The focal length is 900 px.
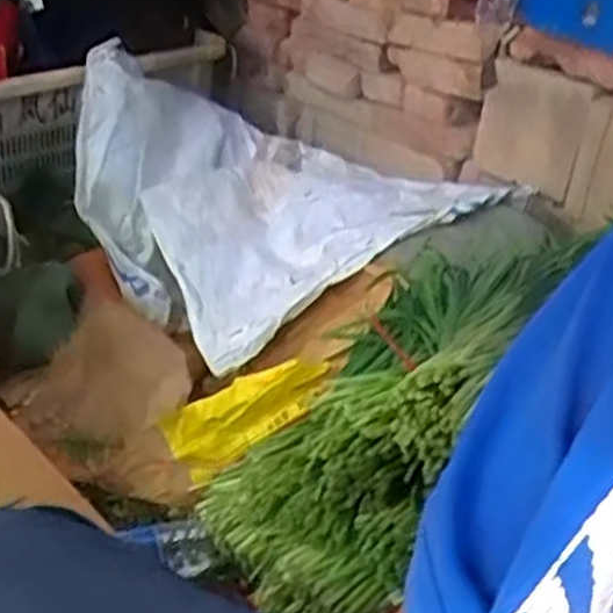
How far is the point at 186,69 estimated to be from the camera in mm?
1707

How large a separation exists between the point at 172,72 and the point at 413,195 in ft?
1.687

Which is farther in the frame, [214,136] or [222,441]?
[214,136]

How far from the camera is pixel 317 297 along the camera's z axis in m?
1.337

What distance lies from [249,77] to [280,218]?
0.510 meters

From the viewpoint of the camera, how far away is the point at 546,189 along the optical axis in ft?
4.897

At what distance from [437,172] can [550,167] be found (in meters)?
0.236

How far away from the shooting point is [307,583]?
0.772 m

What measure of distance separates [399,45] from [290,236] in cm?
47.2

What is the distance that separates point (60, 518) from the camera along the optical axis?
0.432 meters

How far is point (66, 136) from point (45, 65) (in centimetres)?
13.1

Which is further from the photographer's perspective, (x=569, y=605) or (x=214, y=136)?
(x=214, y=136)

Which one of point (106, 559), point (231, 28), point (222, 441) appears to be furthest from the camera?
point (231, 28)

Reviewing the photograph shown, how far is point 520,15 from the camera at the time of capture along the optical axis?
1514 mm

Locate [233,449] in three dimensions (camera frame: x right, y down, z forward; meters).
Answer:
(-0.086, 0.170, 1.058)

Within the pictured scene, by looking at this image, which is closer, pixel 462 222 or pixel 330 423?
pixel 330 423

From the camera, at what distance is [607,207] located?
1.409 metres

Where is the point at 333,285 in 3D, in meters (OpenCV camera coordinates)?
(0.041, -0.032, 1.356)

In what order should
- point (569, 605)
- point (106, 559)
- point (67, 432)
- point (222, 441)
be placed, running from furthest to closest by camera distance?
point (67, 432) > point (222, 441) > point (106, 559) > point (569, 605)

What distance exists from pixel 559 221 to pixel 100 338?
2.576 feet

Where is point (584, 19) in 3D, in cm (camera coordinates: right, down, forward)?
(42.8, -44.2, 139.2)

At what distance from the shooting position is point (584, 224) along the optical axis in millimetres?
1487

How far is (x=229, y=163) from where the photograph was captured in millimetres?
1538
